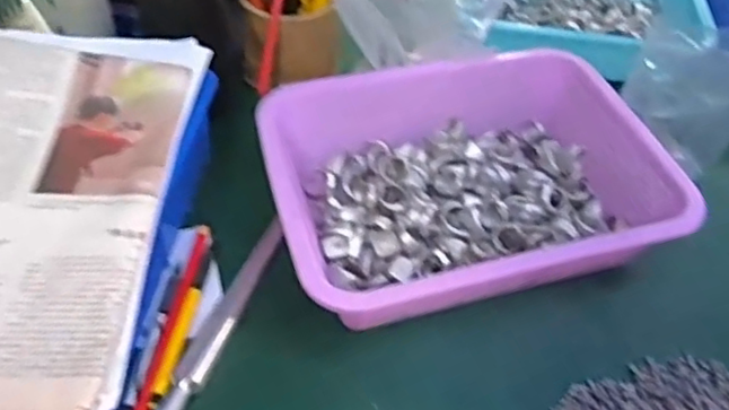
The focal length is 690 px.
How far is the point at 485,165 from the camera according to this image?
586mm

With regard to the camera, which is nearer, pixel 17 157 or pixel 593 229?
pixel 17 157

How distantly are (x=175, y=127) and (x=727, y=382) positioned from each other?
0.43 m

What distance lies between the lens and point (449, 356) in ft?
1.61

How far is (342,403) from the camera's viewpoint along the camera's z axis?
48.2 cm

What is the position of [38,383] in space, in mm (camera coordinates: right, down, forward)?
(-170, 91, 380)

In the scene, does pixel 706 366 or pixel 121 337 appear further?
pixel 706 366

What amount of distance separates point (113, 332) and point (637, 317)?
1.272 ft

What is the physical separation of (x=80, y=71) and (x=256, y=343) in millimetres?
234

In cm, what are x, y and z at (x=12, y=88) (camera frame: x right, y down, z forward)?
(-25.0, -8.4, 49.2)

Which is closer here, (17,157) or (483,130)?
(17,157)

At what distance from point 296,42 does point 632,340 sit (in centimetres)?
38.4

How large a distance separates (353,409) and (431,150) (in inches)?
9.06

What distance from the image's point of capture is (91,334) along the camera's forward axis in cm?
39.6

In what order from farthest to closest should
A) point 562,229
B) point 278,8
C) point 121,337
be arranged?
point 278,8, point 562,229, point 121,337

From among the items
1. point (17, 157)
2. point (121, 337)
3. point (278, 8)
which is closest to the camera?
point (121, 337)

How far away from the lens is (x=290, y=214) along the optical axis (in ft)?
1.57

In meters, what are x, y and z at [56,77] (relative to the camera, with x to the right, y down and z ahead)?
(-0.223, -0.094, 0.500)

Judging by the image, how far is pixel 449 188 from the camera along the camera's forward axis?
22.72 inches

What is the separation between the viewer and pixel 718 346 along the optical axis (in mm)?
546

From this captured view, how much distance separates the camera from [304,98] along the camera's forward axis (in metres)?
0.58

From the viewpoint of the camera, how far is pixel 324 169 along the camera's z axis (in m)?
0.59

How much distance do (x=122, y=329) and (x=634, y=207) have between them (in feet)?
1.36
